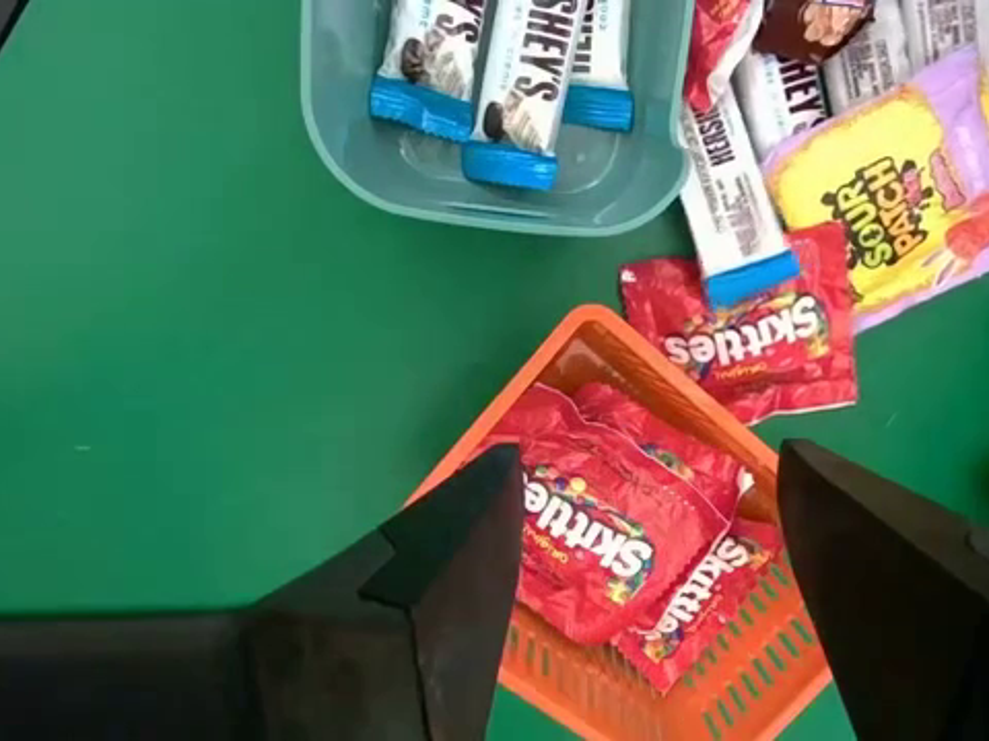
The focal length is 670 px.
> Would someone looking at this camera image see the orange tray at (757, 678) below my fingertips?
yes
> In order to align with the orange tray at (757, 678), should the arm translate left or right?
right
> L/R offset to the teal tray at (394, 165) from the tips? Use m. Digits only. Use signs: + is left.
0.070
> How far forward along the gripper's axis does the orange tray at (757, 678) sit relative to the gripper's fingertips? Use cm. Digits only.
9.4
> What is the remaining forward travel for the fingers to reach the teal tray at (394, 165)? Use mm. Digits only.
127
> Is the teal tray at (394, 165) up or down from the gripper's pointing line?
up
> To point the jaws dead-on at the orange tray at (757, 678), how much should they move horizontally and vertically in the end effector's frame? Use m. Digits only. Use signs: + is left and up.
[-0.054, -0.137]
